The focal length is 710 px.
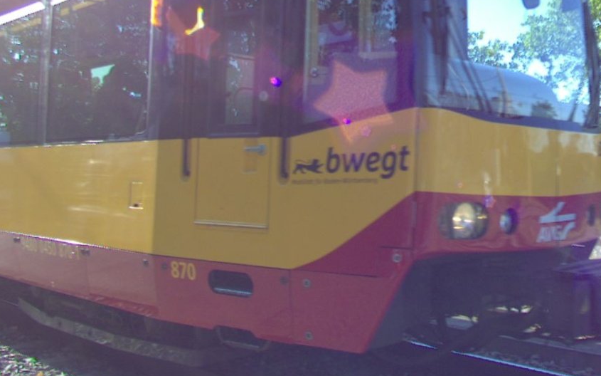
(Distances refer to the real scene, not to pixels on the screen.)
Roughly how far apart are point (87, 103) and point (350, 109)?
2412 mm

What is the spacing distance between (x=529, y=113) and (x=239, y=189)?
1.56 meters

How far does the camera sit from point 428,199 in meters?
3.19

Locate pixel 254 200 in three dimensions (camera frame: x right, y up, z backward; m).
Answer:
(-0.22, -0.06, -3.76)

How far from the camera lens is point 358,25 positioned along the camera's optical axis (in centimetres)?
331

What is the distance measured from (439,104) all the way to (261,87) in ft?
3.20

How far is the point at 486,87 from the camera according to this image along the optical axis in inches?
132

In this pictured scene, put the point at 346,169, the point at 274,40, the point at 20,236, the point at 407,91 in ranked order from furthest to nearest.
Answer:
1. the point at 20,236
2. the point at 274,40
3. the point at 346,169
4. the point at 407,91

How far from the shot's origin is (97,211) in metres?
4.82

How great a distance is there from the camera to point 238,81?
4.14 meters

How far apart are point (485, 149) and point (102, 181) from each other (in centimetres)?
260

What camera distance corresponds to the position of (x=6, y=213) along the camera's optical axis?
6.02 meters

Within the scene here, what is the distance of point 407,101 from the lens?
323 cm

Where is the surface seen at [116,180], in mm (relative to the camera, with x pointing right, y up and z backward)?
(-1103, 50, -4630)

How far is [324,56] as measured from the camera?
3677 millimetres

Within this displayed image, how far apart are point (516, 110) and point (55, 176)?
339 centimetres

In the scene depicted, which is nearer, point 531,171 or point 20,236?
point 531,171

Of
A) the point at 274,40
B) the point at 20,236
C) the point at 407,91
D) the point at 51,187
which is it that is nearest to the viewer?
the point at 407,91

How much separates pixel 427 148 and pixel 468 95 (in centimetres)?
43

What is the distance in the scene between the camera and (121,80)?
5.56 metres

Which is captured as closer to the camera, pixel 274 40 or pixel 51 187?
pixel 274 40

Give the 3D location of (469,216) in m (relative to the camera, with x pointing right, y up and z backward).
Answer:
(0.81, -0.14, -3.31)

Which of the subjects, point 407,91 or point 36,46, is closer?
point 407,91
